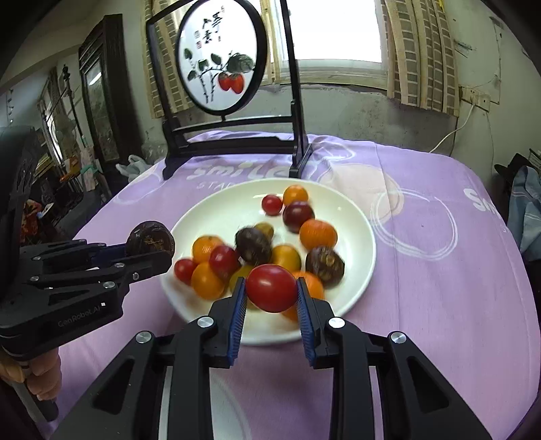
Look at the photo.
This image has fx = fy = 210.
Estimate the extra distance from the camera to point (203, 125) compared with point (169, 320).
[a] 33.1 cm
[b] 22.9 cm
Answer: [b] 22.9 cm
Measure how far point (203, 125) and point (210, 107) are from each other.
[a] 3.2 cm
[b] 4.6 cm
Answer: [b] 4.6 cm
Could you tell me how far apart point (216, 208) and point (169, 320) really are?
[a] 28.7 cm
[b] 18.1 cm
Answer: [b] 18.1 cm
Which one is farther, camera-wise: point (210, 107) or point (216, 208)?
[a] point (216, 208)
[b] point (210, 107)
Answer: [b] point (210, 107)
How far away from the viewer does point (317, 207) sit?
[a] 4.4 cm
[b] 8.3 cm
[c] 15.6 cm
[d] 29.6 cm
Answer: [d] 29.6 cm
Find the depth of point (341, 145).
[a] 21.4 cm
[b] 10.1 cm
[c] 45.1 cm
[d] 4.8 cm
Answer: [c] 45.1 cm
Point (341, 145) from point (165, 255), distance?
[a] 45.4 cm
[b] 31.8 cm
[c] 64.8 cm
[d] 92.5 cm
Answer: [a] 45.4 cm
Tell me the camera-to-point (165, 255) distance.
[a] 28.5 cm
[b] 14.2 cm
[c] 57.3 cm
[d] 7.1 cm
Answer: [b] 14.2 cm
